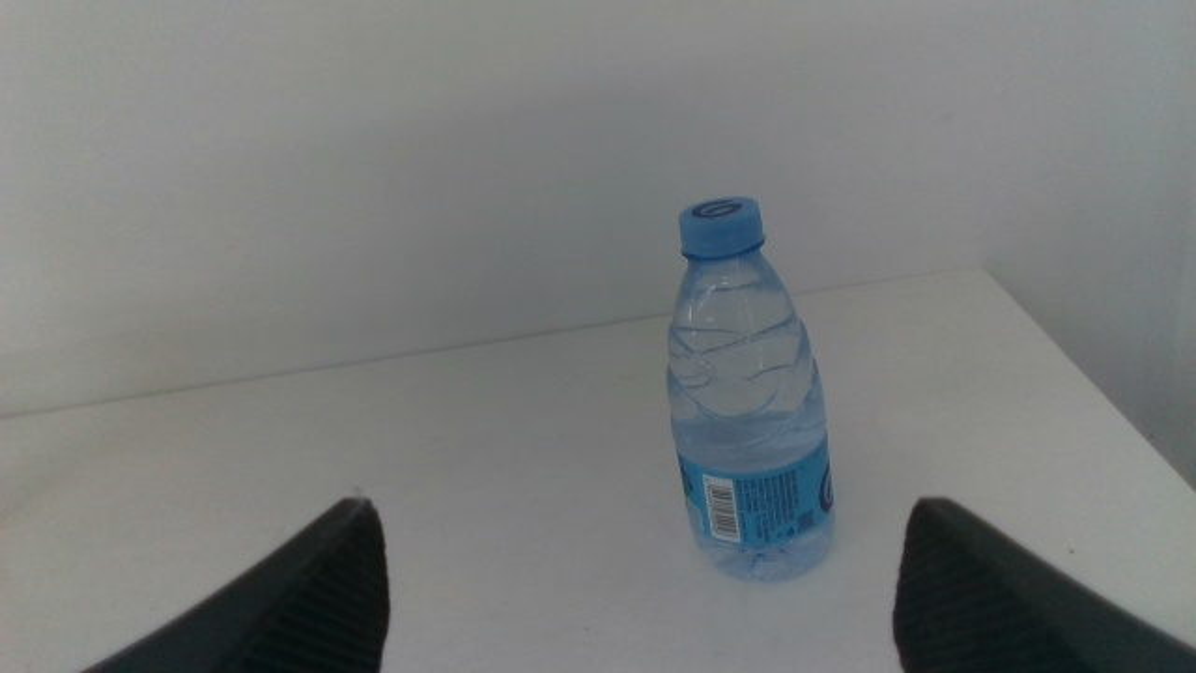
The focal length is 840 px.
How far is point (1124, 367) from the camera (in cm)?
64.3
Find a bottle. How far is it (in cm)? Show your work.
Location: (744, 384)
Edge pixels: (724, 198), (764, 577)
Span in the image = sqrt((764 - 724)^2 + (577 - 198)^2) = 381 px
Real span ≈ 16.2 cm
Depth = focal length * real span / span in the image = 840 * 16.2 / 381 = 35.7 cm
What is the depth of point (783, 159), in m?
0.590
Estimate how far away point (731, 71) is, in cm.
56.6
